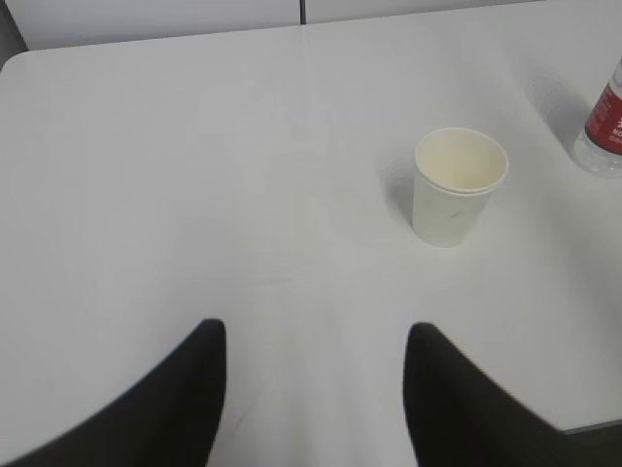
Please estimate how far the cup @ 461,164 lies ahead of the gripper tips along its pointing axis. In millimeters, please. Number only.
286

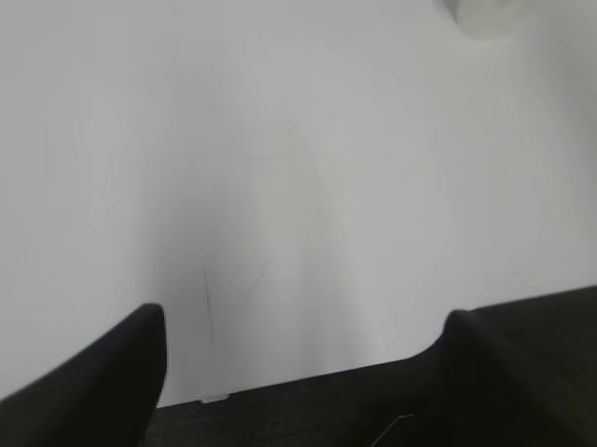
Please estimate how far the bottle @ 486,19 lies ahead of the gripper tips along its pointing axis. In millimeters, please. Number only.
332

